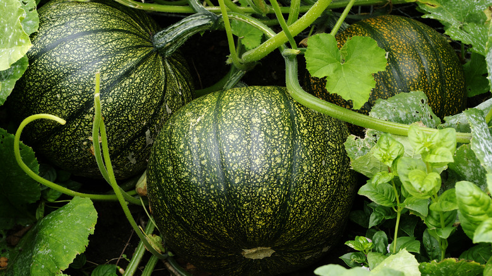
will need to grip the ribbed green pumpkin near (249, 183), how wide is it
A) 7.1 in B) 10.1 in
B
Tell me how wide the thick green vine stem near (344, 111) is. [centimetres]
1.4 cm
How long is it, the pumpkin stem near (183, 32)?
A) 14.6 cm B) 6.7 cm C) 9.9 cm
C
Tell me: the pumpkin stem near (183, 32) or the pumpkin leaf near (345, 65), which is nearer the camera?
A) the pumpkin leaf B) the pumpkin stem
A
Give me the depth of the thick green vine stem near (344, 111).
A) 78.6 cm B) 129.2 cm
A
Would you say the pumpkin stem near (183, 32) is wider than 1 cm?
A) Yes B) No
A
